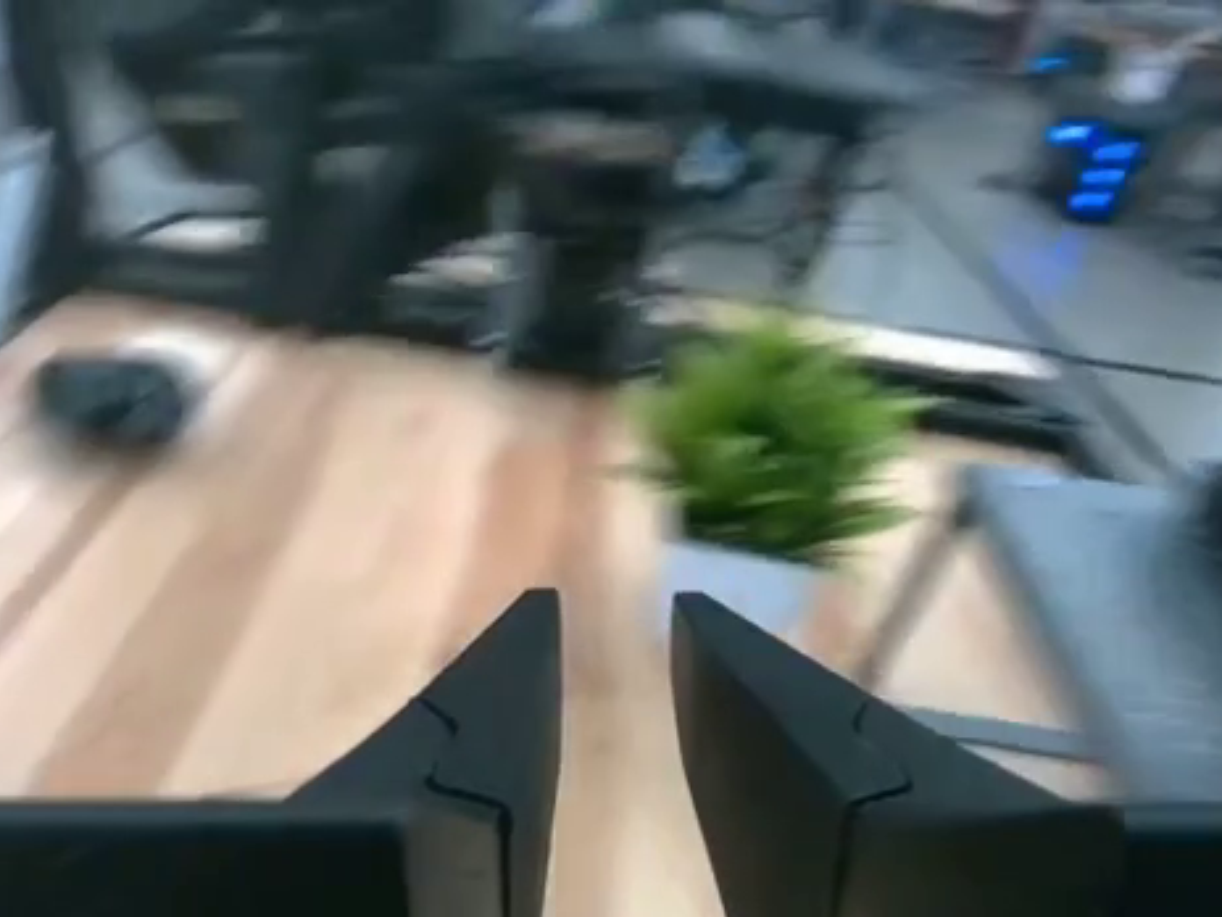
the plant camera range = 13.4 in.
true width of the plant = 4.2 in.
